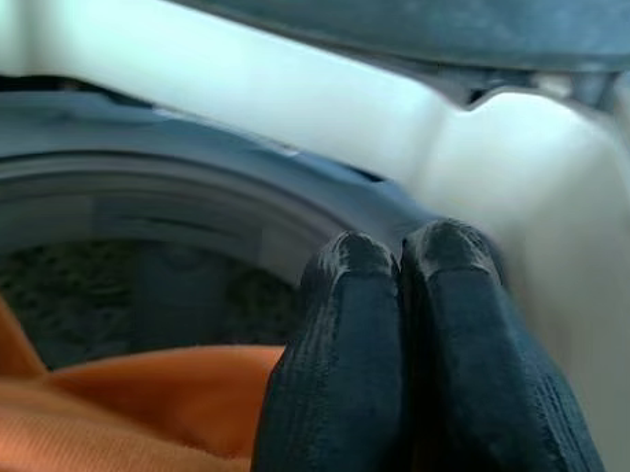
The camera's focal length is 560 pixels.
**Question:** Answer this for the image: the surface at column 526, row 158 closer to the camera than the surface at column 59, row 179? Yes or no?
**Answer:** Yes.

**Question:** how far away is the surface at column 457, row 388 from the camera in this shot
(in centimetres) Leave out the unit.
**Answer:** 5.8

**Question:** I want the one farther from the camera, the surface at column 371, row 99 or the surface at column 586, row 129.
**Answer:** surface at column 371, row 99

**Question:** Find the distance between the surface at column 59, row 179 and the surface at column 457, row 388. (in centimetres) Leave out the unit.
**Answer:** 39.3

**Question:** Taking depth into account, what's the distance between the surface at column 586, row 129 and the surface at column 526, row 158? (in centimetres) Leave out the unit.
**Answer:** 3.5

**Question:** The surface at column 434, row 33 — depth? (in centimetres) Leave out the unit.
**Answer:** 29.8

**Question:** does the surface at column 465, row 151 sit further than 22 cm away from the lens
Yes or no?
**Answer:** Yes.

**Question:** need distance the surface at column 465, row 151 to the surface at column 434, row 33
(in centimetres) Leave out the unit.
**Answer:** 7.0

